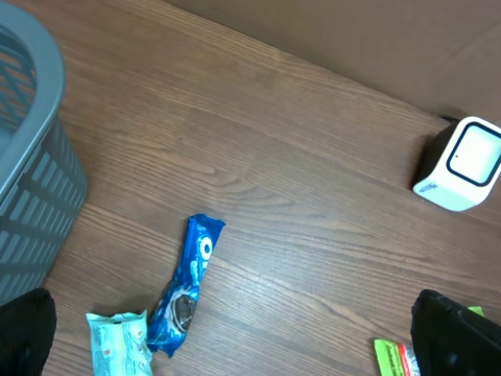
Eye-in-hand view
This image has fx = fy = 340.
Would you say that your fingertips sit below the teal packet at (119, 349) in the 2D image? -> No.
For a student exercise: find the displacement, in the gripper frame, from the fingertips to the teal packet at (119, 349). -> 13 cm left, 28 cm down and 21 cm forward to reach the teal packet at (119, 349).
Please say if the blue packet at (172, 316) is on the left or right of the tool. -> Left, as far as I can tell.
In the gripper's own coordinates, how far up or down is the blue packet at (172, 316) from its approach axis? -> Go 26 cm down.
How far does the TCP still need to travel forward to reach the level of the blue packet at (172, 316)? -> The blue packet at (172, 316) is 24 cm ahead.
